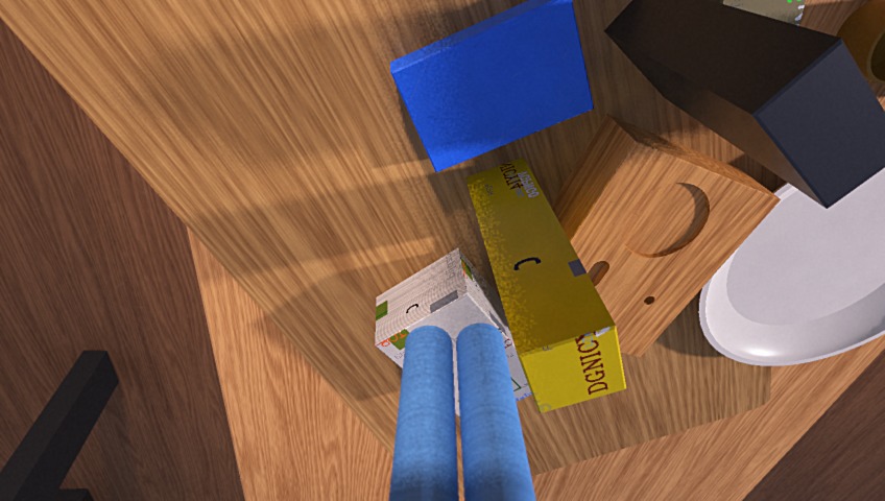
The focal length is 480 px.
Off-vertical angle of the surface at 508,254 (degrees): 0 degrees
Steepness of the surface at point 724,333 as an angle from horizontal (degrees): 36 degrees
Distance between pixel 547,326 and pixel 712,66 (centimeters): 10 cm
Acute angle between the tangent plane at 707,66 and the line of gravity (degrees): 0 degrees
